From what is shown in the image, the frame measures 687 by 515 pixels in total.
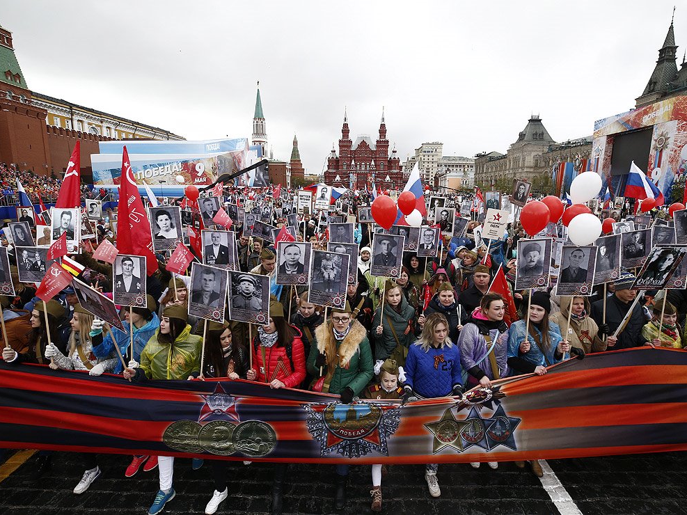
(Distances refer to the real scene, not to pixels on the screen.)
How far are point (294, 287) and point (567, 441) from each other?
392 centimetres

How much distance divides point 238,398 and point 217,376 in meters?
0.49

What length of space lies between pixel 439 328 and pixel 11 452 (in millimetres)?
5371

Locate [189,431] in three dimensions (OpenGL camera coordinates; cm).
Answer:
(-157, -177, -363)

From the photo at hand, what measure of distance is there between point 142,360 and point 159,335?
1.06 feet

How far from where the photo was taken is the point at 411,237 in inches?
287

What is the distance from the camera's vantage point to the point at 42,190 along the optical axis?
3348 centimetres

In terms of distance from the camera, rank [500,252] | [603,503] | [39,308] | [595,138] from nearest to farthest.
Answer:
[603,503], [39,308], [500,252], [595,138]

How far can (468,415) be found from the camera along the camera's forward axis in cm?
352

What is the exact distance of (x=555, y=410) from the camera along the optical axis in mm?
3489

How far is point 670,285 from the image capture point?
14.0ft

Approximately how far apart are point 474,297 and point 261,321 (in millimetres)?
3468

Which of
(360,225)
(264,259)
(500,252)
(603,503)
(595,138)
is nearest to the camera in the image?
(603,503)

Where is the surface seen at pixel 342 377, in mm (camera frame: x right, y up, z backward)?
(-11, -1300, -3774)

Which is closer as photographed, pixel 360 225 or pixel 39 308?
pixel 39 308

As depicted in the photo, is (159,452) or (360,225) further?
(360,225)

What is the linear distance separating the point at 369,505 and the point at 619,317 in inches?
161

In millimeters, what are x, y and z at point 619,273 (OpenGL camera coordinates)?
(3566, -201, -4343)

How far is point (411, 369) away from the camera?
3.81 metres

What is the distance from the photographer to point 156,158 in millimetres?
36339

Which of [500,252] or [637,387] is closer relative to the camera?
[637,387]

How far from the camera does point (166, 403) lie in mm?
3627

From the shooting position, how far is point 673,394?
138 inches
